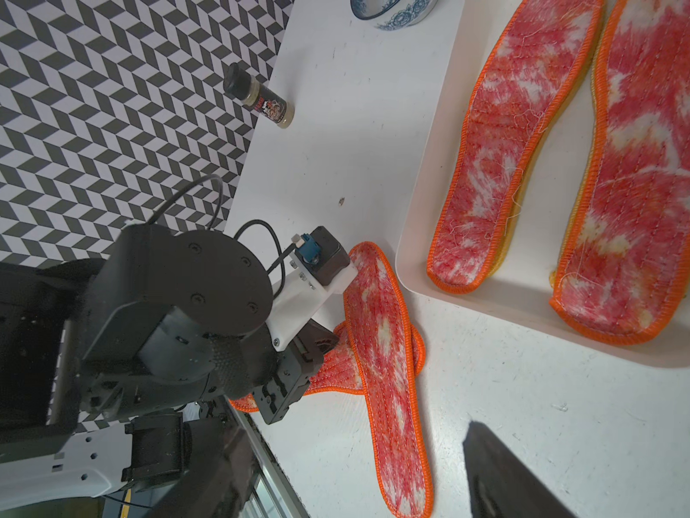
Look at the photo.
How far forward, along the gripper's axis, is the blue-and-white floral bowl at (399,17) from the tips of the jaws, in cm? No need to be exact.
The blue-and-white floral bowl at (399,17) is 32 centimeters ahead.
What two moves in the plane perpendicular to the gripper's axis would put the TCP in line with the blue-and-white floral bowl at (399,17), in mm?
In the end effector's frame, pointing the fingers straight at the blue-and-white floral bowl at (399,17) calls for a shift of 66 millimeters right and 175 millimeters up.
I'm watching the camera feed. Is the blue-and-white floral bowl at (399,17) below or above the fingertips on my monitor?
In the photo, the blue-and-white floral bowl at (399,17) is above the fingertips.
